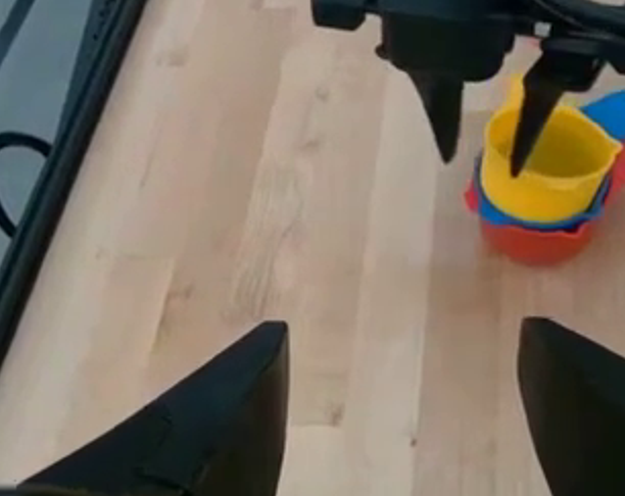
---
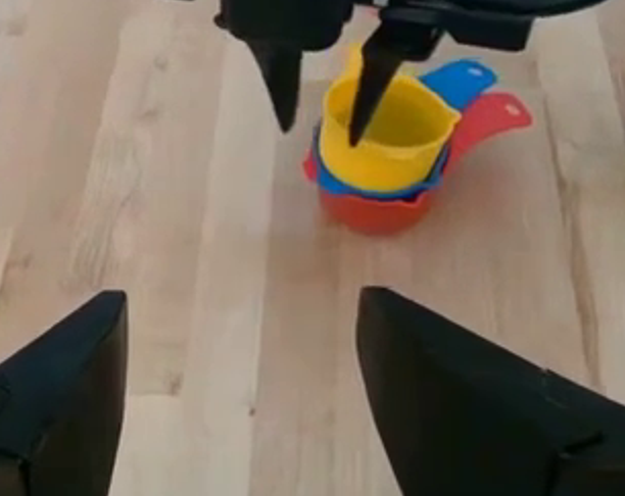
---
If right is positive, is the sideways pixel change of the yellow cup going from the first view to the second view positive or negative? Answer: Negative.
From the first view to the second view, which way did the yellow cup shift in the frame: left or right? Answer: Left.
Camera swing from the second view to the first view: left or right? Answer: Left.
